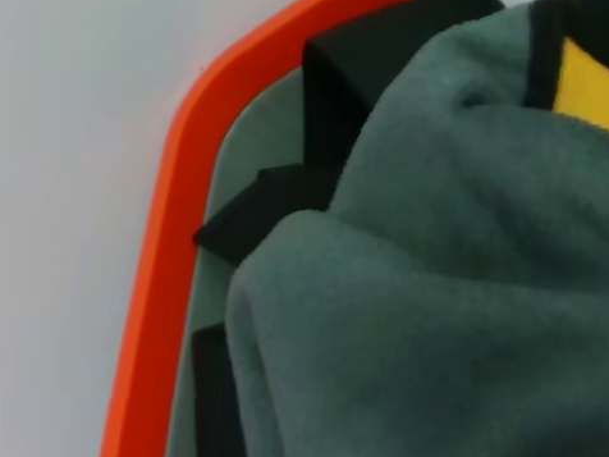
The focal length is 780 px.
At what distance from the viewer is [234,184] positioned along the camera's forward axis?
34.7 centimetres

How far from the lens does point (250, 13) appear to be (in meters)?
0.347

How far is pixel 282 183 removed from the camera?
33.9 centimetres

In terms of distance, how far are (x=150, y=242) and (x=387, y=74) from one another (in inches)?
4.46

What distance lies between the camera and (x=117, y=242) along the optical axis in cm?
32.1

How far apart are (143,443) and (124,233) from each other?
0.281 feet

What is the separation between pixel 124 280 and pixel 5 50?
10.2 centimetres

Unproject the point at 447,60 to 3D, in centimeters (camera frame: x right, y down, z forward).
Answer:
(3.9, -4.6, 21.5)

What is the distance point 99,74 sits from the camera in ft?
1.035

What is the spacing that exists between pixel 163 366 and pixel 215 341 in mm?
22

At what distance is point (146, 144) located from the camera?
327 mm

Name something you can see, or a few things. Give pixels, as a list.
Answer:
- teal-grey cloth [453,328]

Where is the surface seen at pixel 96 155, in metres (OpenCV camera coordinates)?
(-0.085, -0.030, 0.316)

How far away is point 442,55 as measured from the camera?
21.6 centimetres

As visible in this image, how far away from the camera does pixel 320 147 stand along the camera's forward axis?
34.5cm
